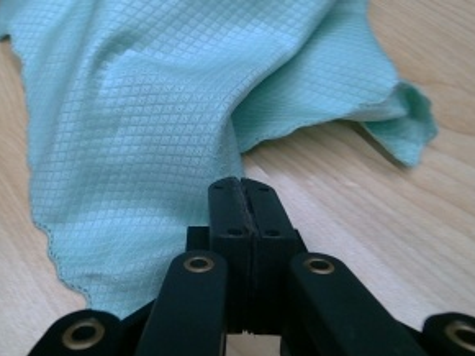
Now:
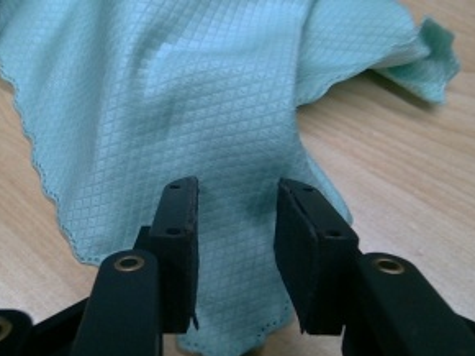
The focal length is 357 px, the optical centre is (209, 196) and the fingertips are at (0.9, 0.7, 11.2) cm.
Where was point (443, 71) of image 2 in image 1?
[422, 132]
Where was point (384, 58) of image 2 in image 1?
[352, 113]
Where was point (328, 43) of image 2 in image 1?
[315, 86]
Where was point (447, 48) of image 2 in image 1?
[427, 111]
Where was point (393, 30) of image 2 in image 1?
[375, 85]
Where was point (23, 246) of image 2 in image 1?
[5, 236]
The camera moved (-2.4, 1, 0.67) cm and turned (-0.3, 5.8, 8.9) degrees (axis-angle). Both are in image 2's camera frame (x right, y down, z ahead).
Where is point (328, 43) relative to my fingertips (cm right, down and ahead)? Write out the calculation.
In image 1: (315, 86)
Lens distortion: small
Without the rotation = (315, 86) rotated by (0.3, -5.8, -8.9) degrees = (259, 74)
Disparity in x = 259 - 328 = -69 px
Pixels from centre = 259 - 209 = 50 px
Depth = (focal length * move right - pixels from centre * move ahead) / disparity = (357 * (-2.4) - 50 * 0.67) / (-69) = (-856.8 - 33.5) / (-69) = -890.3 / (-69) = 12.9 cm
Right of the camera = (x - centre x) * depth / focal length = (328 - 209) * 12.9 / 357 = 4.3 cm
Down from the camera = (y - centre y) * depth / focal length = (43 - 196) * 12.9 / 357 = -5.5 cm
From the fingertips = (right, down, depth) - fingertips = (4.3, -5.5, 12.9) - (0.9, 0.7, 11.2) = (3.4, -6.2, 1.7) cm
Between the fingers? no
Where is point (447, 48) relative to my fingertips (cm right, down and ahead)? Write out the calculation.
In image 1: (427, 111)
Lens distortion: small
Without the rotation = (427, 111) rotated by (0.3, -5.8, -8.9) degrees = (366, 85)
Disparity in x = 366 - 447 = -81 px
Pixels from centre = 366 - 209 = 157 px
Depth = (focal length * move right - pixels from centre * move ahead) / disparity = (357 * (-2.4) - 157 * 0.67) / (-81) = (-856.8 - 105.19) / (-81) = -961.99 / (-81) = 11.9 cm
Right of the camera = (x - centre x) * depth / focal length = (447 - 209) * 11.9 / 357 = 7.9 cm
Down from the camera = (y - centre y) * depth / focal length = (48 - 196) * 11.9 / 357 = -4.9 cm
From the fingertips = (right, down, depth) - fingertips = (7.9, -4.9, 11.9) - (0.9, 0.7, 11.2) = (7.0, -5.6, 0.7) cm
Between the fingers? no
